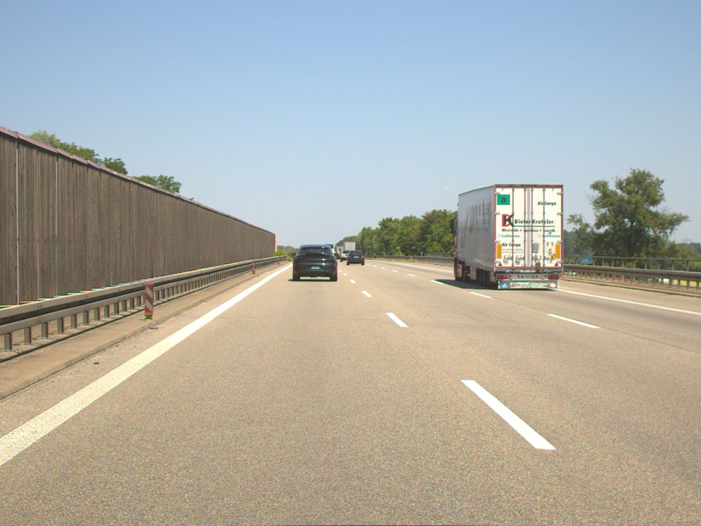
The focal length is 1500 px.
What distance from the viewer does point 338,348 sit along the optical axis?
22.3m

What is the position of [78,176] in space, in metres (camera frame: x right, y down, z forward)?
(-5.58, -1.76, 30.89)

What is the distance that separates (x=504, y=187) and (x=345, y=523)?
49.7m

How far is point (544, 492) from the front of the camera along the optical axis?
371 inches

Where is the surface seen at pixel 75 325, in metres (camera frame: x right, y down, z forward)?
(-4.31, 0.97, 23.64)

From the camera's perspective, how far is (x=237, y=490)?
940 centimetres

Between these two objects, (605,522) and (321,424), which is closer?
(605,522)

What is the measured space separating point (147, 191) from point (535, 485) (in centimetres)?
3401

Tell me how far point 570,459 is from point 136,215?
3019cm

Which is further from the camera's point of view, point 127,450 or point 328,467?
point 127,450

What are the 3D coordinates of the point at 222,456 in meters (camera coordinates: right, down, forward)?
(-0.93, 1.40, 10.94)

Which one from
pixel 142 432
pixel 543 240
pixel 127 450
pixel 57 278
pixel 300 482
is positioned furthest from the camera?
pixel 543 240

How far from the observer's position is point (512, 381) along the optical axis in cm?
1716

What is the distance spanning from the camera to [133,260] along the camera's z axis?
130 feet

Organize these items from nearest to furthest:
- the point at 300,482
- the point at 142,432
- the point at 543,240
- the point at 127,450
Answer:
the point at 300,482 < the point at 127,450 < the point at 142,432 < the point at 543,240

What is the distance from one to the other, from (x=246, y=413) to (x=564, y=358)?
7940mm

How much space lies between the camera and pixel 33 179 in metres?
26.3

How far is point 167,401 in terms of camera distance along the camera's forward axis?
1469 cm

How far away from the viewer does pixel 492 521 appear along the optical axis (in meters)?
8.38

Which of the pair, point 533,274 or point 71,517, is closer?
point 71,517

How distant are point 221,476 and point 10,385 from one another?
605cm

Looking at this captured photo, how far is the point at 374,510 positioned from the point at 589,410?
5.85 metres

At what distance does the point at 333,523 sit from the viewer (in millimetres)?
8333
